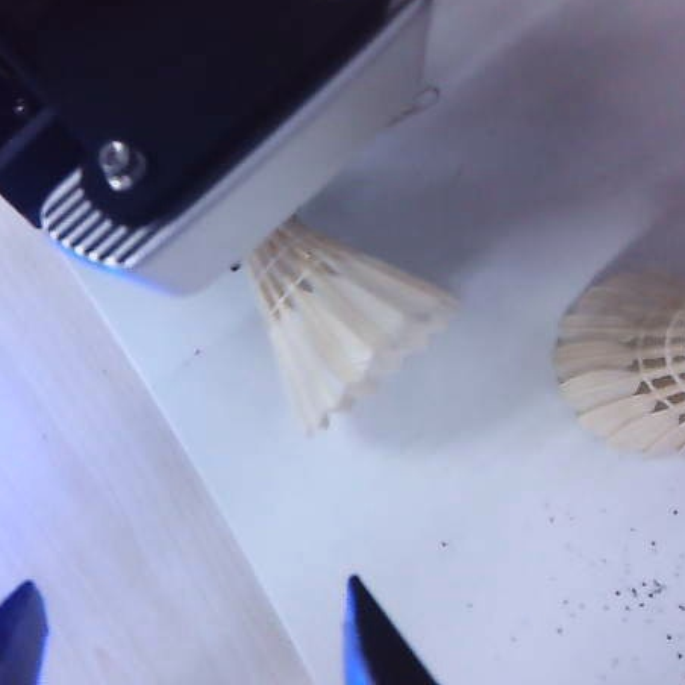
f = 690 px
<question>Does the badminton ball at (646, 358) lie on the left-hand or right-hand side of the gripper?</question>
<answer>right</answer>
<question>How far is the badminton ball at (646, 358) beyond where the jaws currently end, along the gripper axis (centimetres)? Number only.</question>
<answer>10.7</answer>
